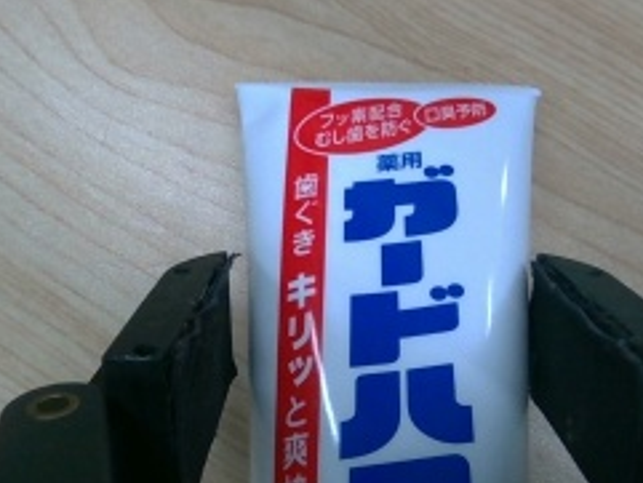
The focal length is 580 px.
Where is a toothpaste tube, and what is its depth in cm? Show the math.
Location: (393, 340)
Endpoints: (252, 330), (524, 330)
Apparent span = 524 − 252 = 272 px
Physical span ≈ 4.2 cm
Distance = focal length × physical span / apparent span = 580 × 4.2 / 272 = 9.0 cm
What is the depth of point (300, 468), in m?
0.082
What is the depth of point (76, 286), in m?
0.118
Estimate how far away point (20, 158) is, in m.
0.124
